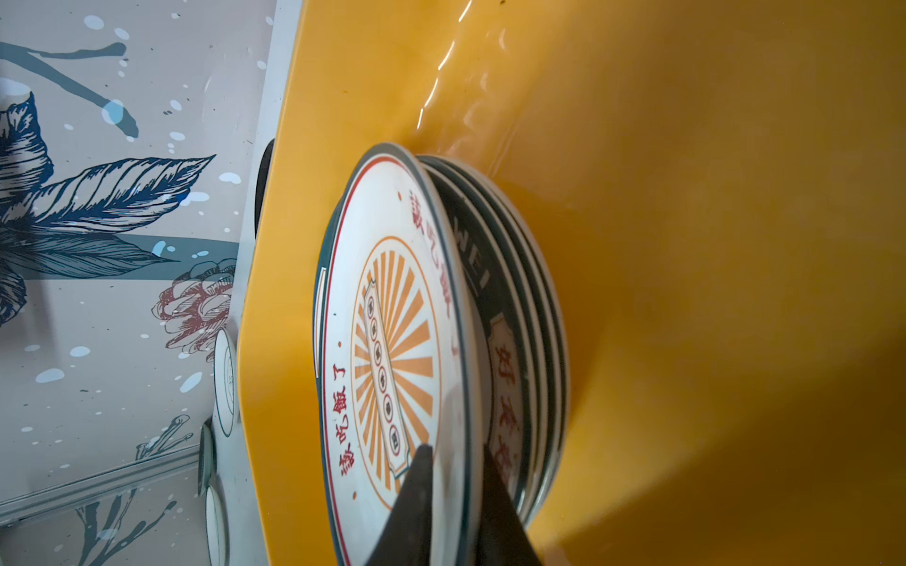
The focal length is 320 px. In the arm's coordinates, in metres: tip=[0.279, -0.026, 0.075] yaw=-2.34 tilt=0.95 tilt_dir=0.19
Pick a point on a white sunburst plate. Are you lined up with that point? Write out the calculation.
White sunburst plate: pixel (394, 335)
Spot straight below the gripper: (483, 441)
Offset right in the image ≈ -0.058 m
Offset up in the image ≈ 0.026 m
Image right, in the arm's axes = (cos(yaw), sin(yaw)) = (cos(-2.34), sin(-2.34)) = (-0.696, -0.718)
Image up, in the arm's axes = (-sin(yaw), cos(yaw)) = (0.718, -0.696)
Move = offset right · image right + offset up · image up = -0.058 · (-0.696, -0.718) + 0.026 · (0.718, -0.696) = (0.059, 0.024) m
Goal = tip + move = (0.279, -0.026) + (0.059, 0.024) = (0.338, -0.002) m
Distance to move = √(0.059² + 0.024²) = 0.064 m
Lined up (within 0.02 m)? 0.064 ≥ 0.02, so no
